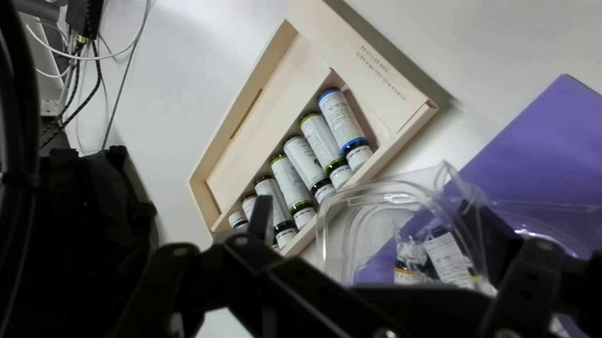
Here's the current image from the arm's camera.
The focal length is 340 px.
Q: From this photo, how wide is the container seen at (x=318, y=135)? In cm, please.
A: Around 2.1 centimeters across.
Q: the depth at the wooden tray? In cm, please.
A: 30.4 centimeters.
